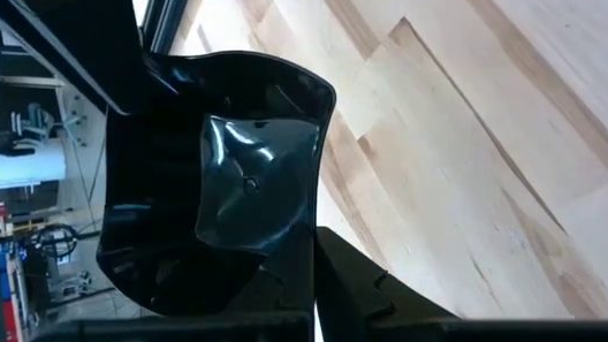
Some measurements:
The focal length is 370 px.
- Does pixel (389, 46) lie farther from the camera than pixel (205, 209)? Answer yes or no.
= yes
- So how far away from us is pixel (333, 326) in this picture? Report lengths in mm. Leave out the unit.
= 82
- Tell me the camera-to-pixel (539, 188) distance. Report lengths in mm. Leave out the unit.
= 213
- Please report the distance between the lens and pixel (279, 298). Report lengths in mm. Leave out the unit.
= 64
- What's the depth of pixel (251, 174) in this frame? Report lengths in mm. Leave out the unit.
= 136
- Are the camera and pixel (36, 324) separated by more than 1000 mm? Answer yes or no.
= yes
